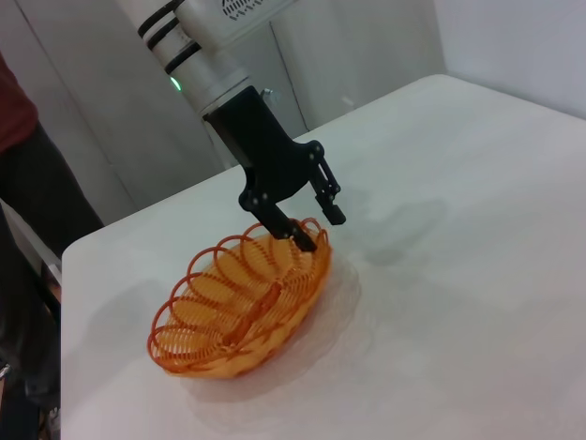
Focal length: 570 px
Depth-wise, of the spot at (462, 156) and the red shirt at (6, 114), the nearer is the spot at (462, 156).
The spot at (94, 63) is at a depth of 192.5 centimeters.
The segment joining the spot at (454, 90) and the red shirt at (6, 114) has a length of 92.3 centimeters.
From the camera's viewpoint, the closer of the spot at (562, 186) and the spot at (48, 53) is the spot at (562, 186).
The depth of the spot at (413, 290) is 49.7 centimeters.
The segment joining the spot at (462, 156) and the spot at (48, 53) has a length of 163.0 centimeters.
